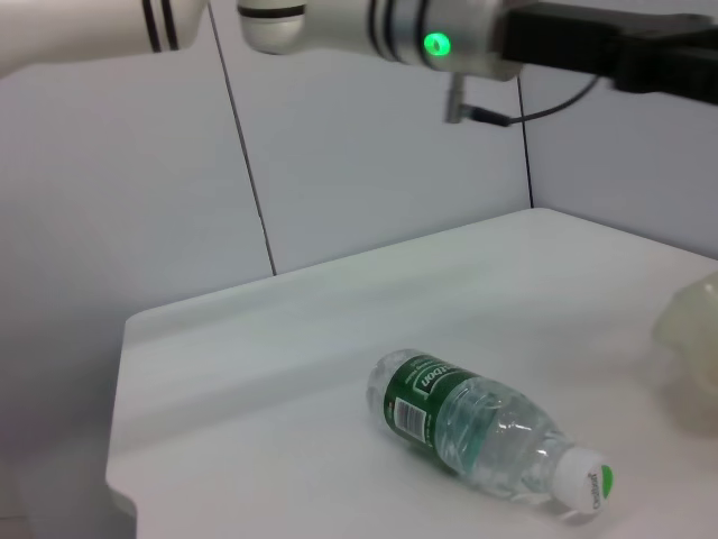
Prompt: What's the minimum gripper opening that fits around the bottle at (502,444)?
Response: A gripper closing on the bottle at (502,444) needs an opening of about 6.1 centimeters.

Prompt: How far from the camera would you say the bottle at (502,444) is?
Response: The camera is separated from the bottle at (502,444) by 38.9 centimeters.

